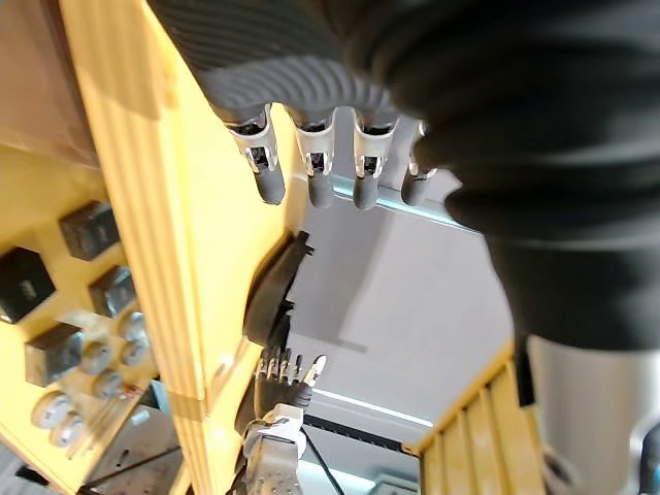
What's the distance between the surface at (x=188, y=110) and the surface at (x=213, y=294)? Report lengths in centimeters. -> around 18.0 centimeters
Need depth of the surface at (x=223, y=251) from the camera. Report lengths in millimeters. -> around 294 millimeters
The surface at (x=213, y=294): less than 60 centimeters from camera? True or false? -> true
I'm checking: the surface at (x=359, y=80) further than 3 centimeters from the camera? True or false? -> true
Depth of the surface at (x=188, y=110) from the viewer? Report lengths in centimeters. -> around 17.0 centimeters
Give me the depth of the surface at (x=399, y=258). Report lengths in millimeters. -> around 1054 millimeters
